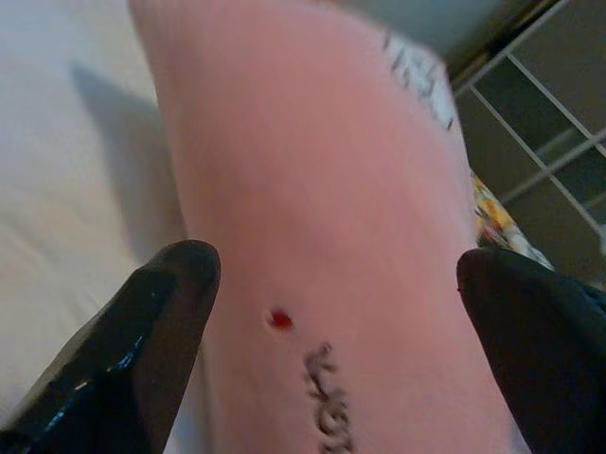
Taking depth into account, the surface at (74, 259) and the pillow near (311, 190) are 0.138m apart.
The depth gap between the surface at (345, 357) and the farther surface at (511, 241) is 0.807m.
The distance separating the surface at (15, 288) and the surface at (345, 357) is roughly 0.159m.
The actual distance between the surface at (266, 339) and the surface at (511, 241) is close to 0.962m.
The z-distance from the camera to the surface at (501, 274) is 0.087m.
